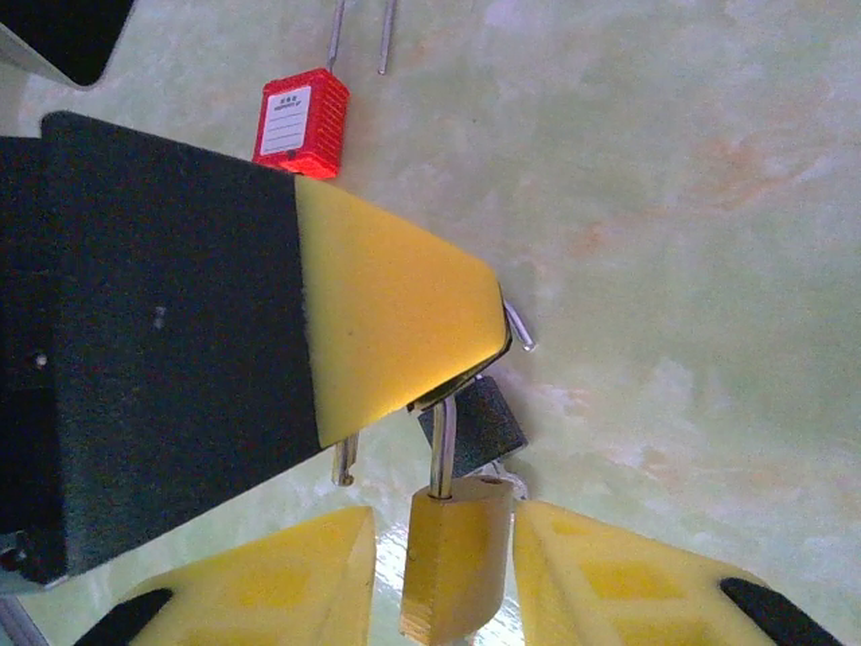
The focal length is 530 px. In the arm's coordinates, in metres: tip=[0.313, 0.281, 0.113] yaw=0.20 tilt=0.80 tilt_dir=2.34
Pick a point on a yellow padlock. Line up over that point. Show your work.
Yellow padlock: at (458, 559)
Going straight down, the gripper lands at: (444, 529)
Offset right in the image ≈ 0.003 m
Offset up in the image ≈ -0.004 m
Image right, in the arm's axes = (cos(yaw), sin(yaw)) = (cos(0.20), sin(0.20)) = (0.980, 0.199)
Image up, in the arm's axes = (-sin(yaw), cos(yaw)) = (-0.199, 0.980)
Move = offset right · image right + offset up · image up = 0.003 · (0.980, 0.199) + (-0.004) · (-0.199, 0.980) = (0.004, -0.003) m
Target = tip + move = (0.313, 0.281) + (0.004, -0.003) = (0.317, 0.278) m
Distance to move = √(0.004² + (-0.003)²) = 0.005 m
Already lined up (within 0.02 m)? 0.005 < 0.02, so yes
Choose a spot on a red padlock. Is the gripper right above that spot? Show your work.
Red padlock: at (302, 124)
Going straight down, the gripper lands at: (444, 529)
Offset right in the image ≈ -0.106 m
Offset up in the image ≈ 0.155 m
Image right, in the arm's axes = (cos(yaw), sin(yaw)) = (cos(0.20), sin(0.20)) = (0.980, 0.199)
Image up, in the arm's axes = (-sin(yaw), cos(yaw)) = (-0.199, 0.980)
Move = offset right · image right + offset up · image up = -0.106 · (0.980, 0.199) + 0.155 · (-0.199, 0.980) = (-0.135, 0.131) m
Target = tip + move = (0.313, 0.281) + (-0.135, 0.131) = (0.178, 0.412) m
Distance to move = √((-0.135)² + 0.131²) = 0.188 m
Lined up (within 0.02 m)? 0.188 ≥ 0.02, so no
